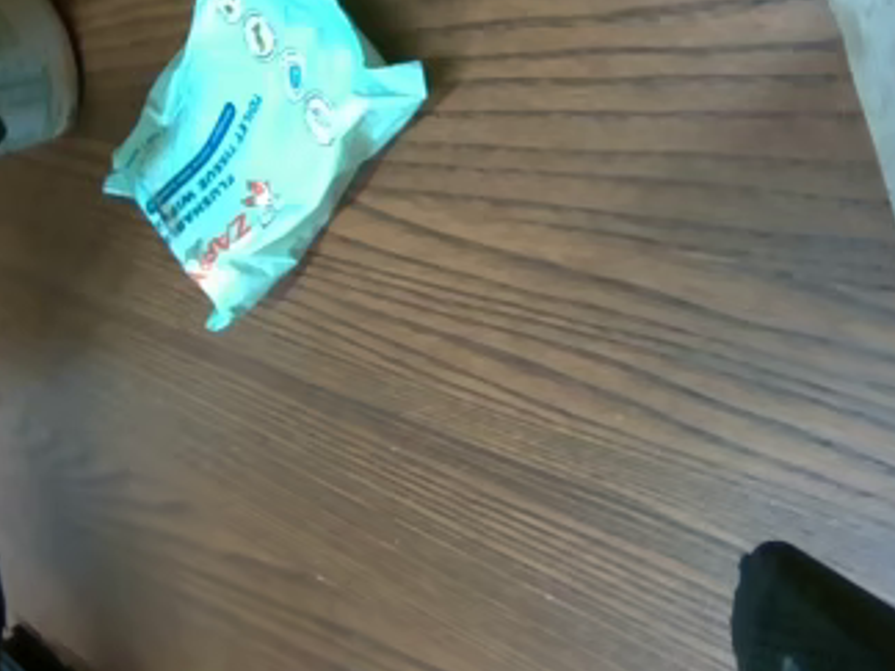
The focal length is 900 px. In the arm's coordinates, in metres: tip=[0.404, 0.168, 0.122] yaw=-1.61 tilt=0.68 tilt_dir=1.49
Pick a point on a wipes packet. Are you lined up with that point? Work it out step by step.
Wipes packet: at (280, 103)
Where the gripper would land, going straight down: (781, 235)
Offset right in the image ≈ -0.127 m
Offset up in the image ≈ 0.012 m
Image right, in the arm's axes = (cos(yaw), sin(yaw)) = (cos(-1.61), sin(-1.61)) = (-0.039, -0.999)
Image up, in the arm's axes = (-sin(yaw), cos(yaw)) = (0.999, -0.039)
Move = offset right · image right + offset up · image up = -0.127 · (-0.039, -0.999) + 0.012 · (0.999, -0.039) = (0.017, 0.126) m
Goal = tip + move = (0.404, 0.168) + (0.017, 0.126) = (0.421, 0.294) m
Length of the move = √(0.017² + 0.126²) = 0.127 m
Lined up (within 0.02 m)? 0.127 ≥ 0.02, so no
